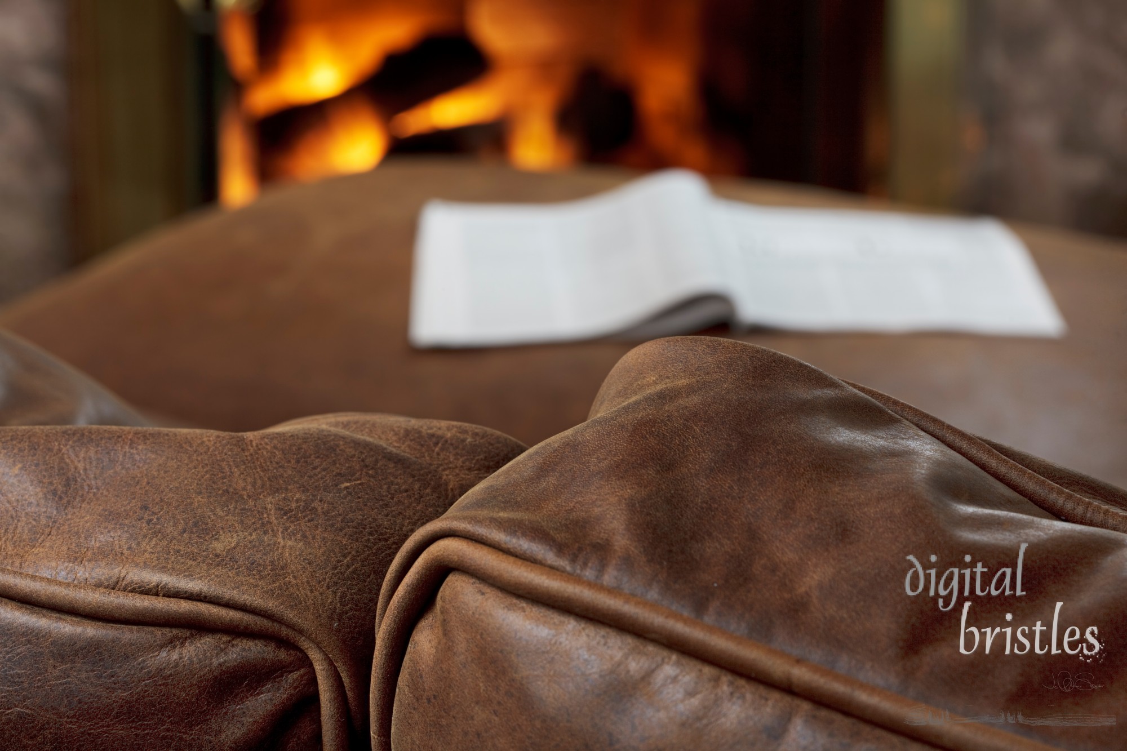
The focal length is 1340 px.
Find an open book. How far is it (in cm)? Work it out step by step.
Location: (711, 270)
Endpoints: (418, 265), (1040, 279)
Apparent size = √((1040 − 418)² + (279 − 265)²) = 622 px
Actual size ≈ 39.4 cm
Depth = focal length × actual size / apparent size = 1340 × 39.4 / 622 = 84.9 cm
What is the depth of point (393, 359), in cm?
79.2
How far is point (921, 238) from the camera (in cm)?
90.1
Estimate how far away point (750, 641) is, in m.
0.390
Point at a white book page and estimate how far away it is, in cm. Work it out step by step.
Location: (879, 271)
Endpoints: (723, 254), (1051, 298)
Apparent size = √((1051 − 723)² + (298 − 254)²) = 331 px
Actual size ≈ 21.3 cm
Depth = focal length × actual size / apparent size = 1340 × 21.3 / 331 = 86.2 cm
